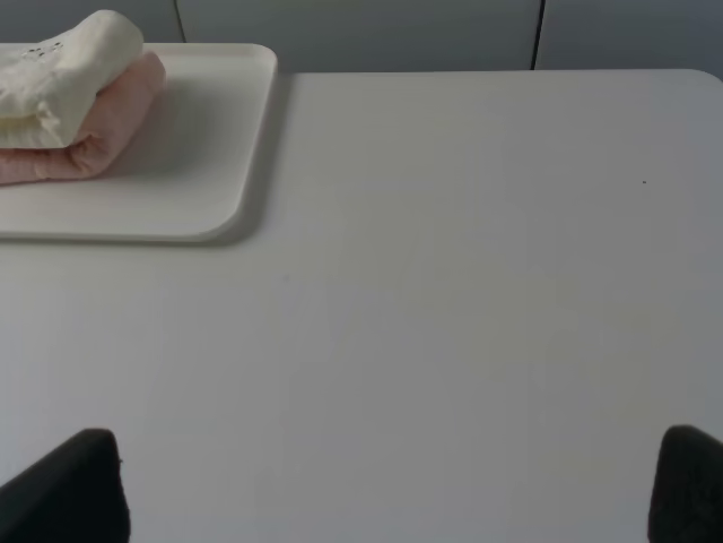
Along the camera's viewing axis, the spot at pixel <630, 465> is 38.2 cm out.
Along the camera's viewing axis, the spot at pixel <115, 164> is 57.1 cm out.
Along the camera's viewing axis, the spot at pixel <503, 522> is 36.2 cm out.
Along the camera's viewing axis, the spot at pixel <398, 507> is 36.8 cm out.
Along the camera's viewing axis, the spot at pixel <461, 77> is 61.6 cm out.
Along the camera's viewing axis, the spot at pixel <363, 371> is 42.2 cm out.
